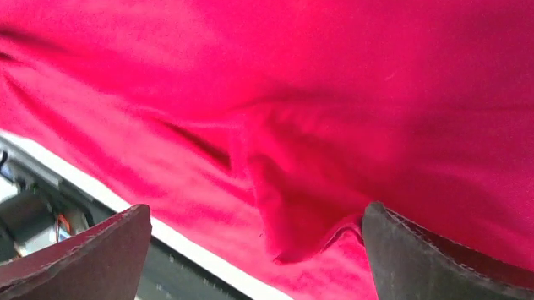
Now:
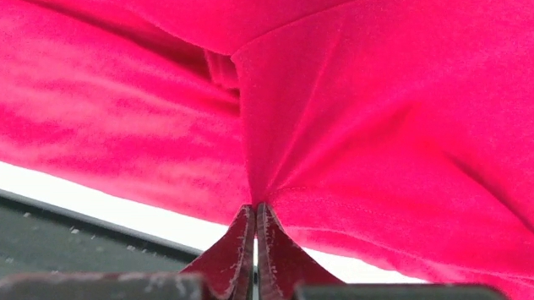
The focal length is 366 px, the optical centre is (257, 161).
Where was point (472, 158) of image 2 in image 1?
hidden
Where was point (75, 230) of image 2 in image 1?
[172, 259]
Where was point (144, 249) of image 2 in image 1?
[214, 285]
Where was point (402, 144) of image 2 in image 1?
hidden
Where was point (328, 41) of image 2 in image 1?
[313, 164]
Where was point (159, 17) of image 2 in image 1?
[209, 133]
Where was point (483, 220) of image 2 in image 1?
out of view
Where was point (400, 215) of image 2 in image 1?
out of view
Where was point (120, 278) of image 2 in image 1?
on the gripper
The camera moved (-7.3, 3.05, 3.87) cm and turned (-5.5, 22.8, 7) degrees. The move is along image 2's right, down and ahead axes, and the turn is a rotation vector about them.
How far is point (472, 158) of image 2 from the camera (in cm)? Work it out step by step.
In image 1: hidden, so can't triangulate
Depth by eye ≈ 15.6 cm
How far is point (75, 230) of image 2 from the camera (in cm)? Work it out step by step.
In image 1: (172, 259)
Lens distortion: small
Without the rotation = (172, 259) rotated by (5.5, -22.8, -7) degrees = (11, 258)
Parallax in x = 11 − 75 = -64 px
Pixels from centre = 11 − 257 = -246 px
Depth = (focal length × move right − pixels from centre × move ahead) ÷ parallax = (366 × (-7.3) − (-246) × 3.87) ÷ (-64) = (-2671.8 − (-952.02)) ÷ (-64) = -1719.78 ÷ (-64) = 26.9 cm
